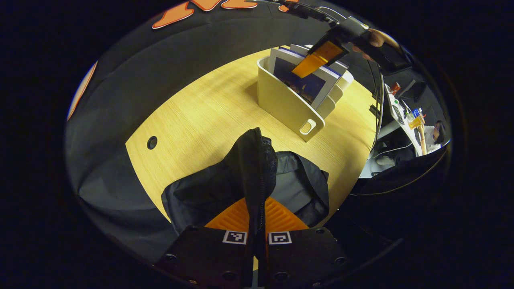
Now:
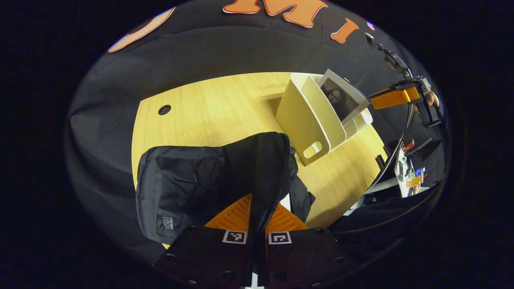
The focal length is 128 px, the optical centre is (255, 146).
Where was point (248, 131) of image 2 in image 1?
[240, 130]
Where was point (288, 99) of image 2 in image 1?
[264, 85]
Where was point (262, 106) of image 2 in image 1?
[241, 99]
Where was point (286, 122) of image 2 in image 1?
[272, 107]
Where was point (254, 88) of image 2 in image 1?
[225, 82]
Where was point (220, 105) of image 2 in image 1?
[201, 115]
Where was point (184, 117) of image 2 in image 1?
[174, 142]
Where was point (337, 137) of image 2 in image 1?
[326, 107]
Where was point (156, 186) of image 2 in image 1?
[185, 216]
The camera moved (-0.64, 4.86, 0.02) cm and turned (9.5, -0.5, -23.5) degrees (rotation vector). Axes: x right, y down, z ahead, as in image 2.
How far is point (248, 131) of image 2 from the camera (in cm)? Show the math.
In image 1: (240, 130)
Lens distortion: small
With the camera's turn undone = (240, 130) rotated by (-9.5, 0.5, 23.5) degrees = (245, 146)
Parallax in y = 146 - 131 = 15 px
Pixels from centre = 146 - 146 = 0 px
Depth = (focal length × move down - pixels from centre × move ahead) / parallax = (128 × 4.86 - 0 × 0.02) / 15 = (622.08 - 0) / 15 = 622.08 / 15 = 41.5 cm
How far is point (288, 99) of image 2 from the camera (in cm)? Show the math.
In image 1: (264, 85)
Lens distortion: too large to triangulate
Depth by eye ≈ 35.0 cm
